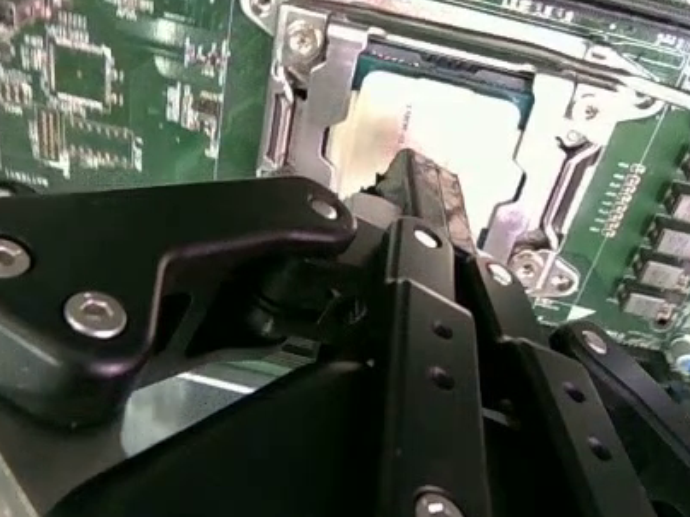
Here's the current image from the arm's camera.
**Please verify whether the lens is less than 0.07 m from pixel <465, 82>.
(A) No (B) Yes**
A

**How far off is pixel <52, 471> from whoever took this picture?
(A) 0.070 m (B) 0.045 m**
A

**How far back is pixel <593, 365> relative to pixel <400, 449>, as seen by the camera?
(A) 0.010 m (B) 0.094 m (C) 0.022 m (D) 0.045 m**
D

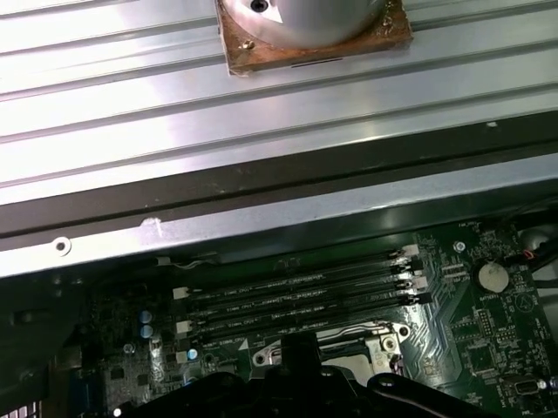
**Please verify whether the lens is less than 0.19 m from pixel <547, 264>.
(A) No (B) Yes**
A

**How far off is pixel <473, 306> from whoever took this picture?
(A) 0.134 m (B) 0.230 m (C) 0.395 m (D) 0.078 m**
B

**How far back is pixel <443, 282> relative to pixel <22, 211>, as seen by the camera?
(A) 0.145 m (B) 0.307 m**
A

